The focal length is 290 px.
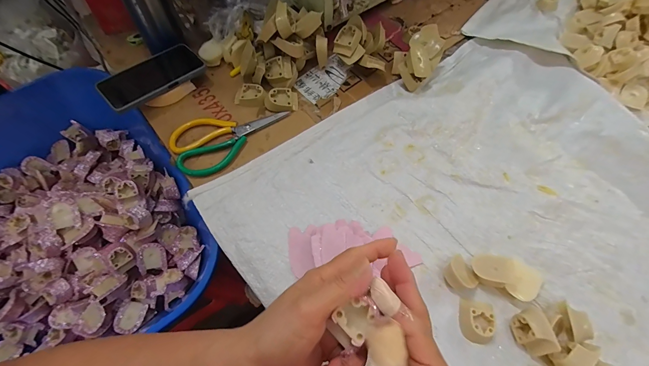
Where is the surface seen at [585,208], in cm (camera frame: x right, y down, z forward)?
(38.7, 3.8, 42.6)

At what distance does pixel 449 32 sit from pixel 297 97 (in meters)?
0.35

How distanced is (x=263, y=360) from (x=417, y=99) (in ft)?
1.49

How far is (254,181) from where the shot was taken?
437 mm

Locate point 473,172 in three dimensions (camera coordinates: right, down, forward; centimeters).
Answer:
(23.4, -1.6, 45.2)

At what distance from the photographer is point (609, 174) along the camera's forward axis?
449mm

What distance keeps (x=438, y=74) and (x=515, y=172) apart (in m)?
0.23

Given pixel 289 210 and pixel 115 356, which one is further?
pixel 289 210

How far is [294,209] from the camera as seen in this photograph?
423mm

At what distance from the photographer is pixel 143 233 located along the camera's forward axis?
1.632 feet

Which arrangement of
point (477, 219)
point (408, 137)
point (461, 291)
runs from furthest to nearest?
point (408, 137), point (477, 219), point (461, 291)

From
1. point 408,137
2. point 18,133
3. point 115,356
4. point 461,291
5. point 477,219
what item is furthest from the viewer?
point 18,133

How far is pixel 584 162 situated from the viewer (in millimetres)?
462

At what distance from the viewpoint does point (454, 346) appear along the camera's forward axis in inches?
13.79

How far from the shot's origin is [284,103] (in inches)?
19.45

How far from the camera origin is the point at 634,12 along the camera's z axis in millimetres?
538

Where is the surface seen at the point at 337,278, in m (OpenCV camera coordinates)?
(0.010, 0.072, 0.216)

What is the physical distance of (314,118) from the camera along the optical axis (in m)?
0.50

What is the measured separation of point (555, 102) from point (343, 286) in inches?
20.37

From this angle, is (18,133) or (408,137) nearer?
(408,137)

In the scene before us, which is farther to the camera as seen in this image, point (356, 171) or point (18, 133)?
point (18, 133)

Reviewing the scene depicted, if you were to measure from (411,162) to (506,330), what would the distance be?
256mm

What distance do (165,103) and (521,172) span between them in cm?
59.4
